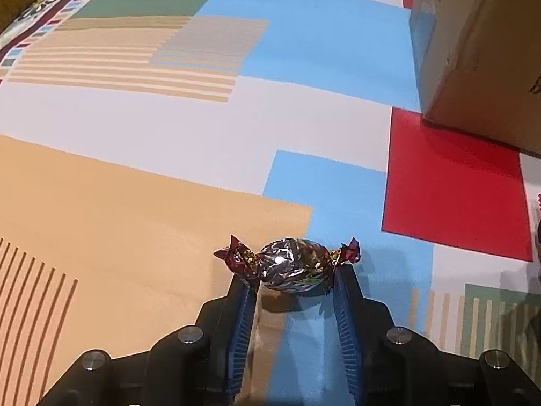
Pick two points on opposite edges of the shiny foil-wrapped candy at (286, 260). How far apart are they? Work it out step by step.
Actual size ~ 1.9 cm
Edges: (286, 292), (287, 238)
Size in pixels = sqrt((287 - 286)**2 + (292 - 238)**2) = 54 px
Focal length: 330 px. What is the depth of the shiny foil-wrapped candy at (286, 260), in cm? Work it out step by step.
Depth = focal length * actual size / size in pixels = 330 * 1.9 / 54 = 11.6 cm
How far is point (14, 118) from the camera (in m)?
0.19
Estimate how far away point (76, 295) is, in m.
0.13
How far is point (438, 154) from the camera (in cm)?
18.1
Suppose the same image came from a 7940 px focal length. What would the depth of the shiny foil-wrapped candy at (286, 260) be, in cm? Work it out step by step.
Depth = focal length * actual size / size in pixels = 7940 * 1.9 / 54 = 279.4 cm
